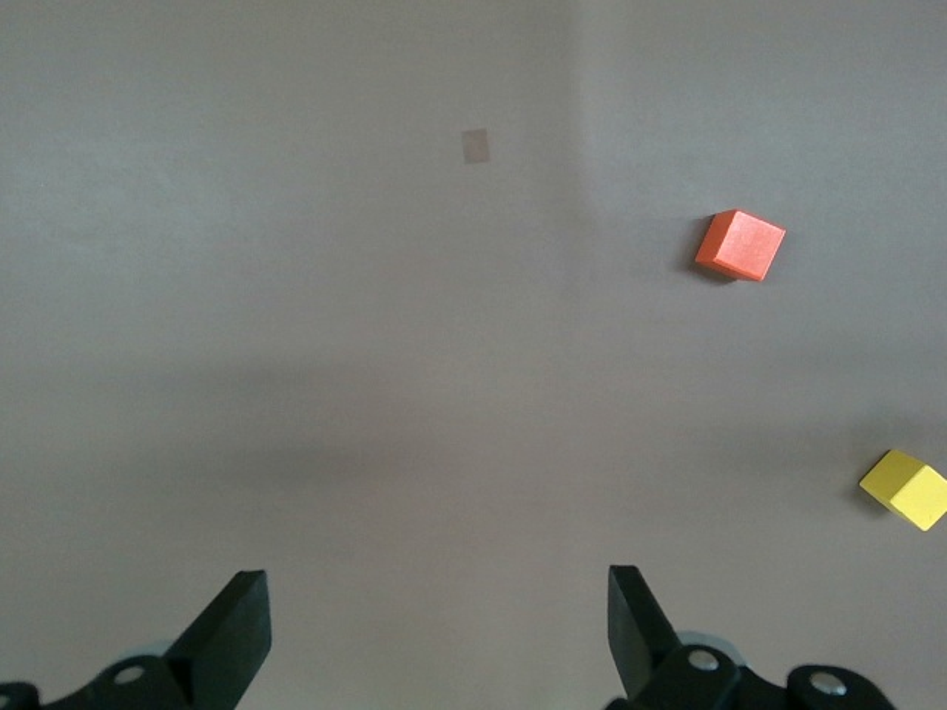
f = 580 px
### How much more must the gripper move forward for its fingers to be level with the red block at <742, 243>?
Approx. 34.4 centimetres

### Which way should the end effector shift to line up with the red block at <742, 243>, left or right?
Right

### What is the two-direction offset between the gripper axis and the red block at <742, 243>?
23.8 centimetres right, 13.5 centimetres up

